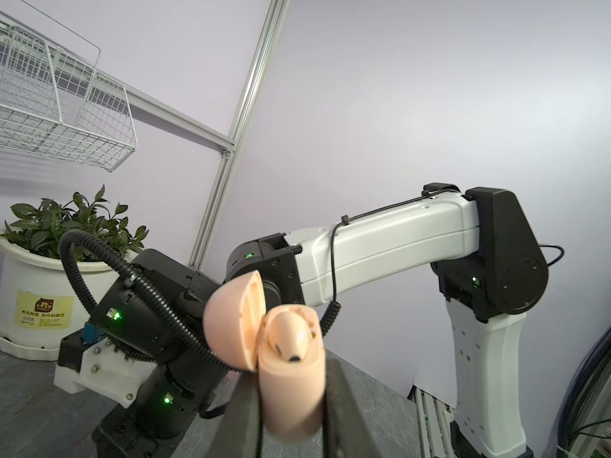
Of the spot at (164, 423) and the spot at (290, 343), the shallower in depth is the spot at (290, 343).
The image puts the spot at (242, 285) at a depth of 9 centimetres.
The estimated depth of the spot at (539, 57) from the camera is 65 centimetres.
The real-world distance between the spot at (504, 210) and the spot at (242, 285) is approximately 28 centimetres.
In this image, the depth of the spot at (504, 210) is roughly 27 centimetres.
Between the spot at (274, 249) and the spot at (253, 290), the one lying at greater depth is the spot at (274, 249).
